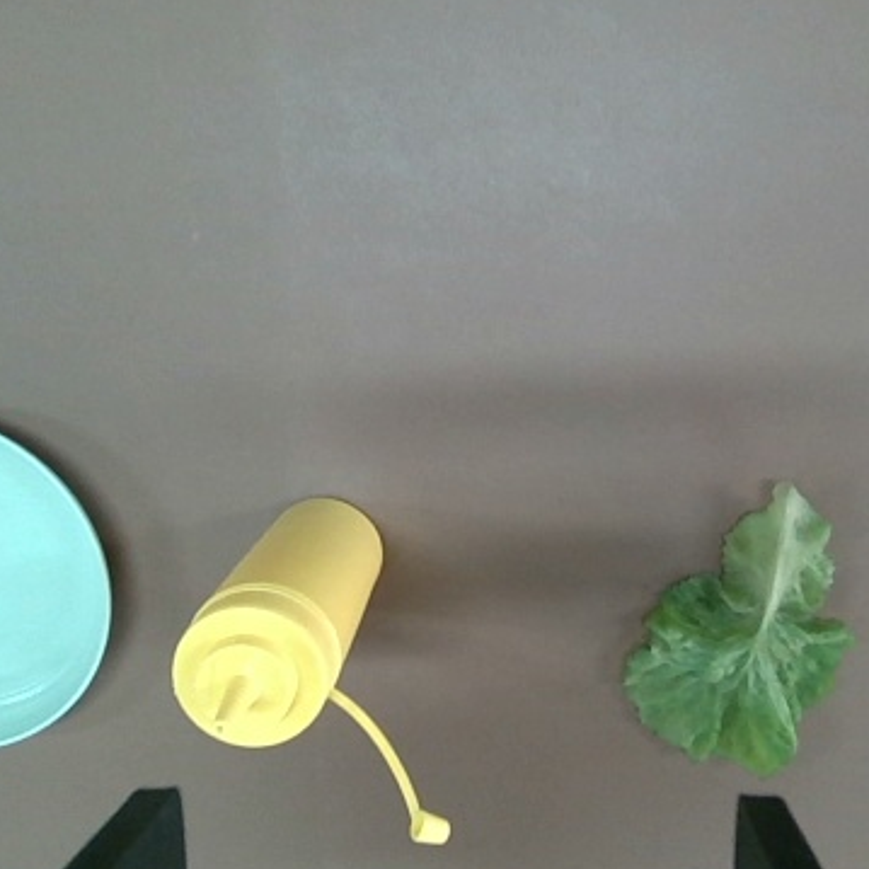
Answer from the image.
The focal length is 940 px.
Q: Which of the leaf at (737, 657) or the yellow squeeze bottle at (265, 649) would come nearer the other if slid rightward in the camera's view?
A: The yellow squeeze bottle.
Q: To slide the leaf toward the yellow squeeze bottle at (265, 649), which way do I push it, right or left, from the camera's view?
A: Left.
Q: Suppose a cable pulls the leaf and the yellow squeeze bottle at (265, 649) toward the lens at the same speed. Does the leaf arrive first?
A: No.
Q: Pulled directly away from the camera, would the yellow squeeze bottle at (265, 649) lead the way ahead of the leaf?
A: No.
